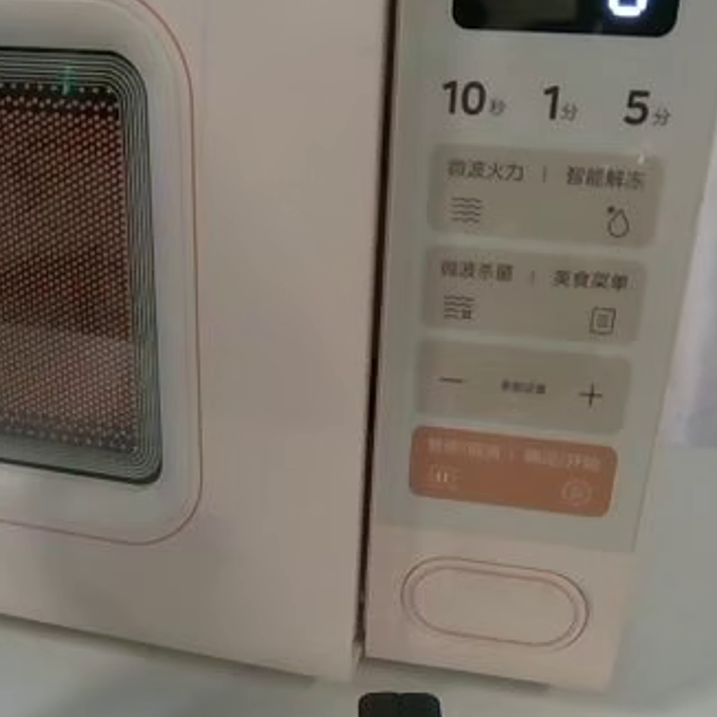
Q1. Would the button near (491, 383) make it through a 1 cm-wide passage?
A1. no

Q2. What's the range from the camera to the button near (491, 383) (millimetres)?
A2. It's 241 mm away.

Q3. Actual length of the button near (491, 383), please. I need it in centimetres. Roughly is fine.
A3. I'd say 6 cm.

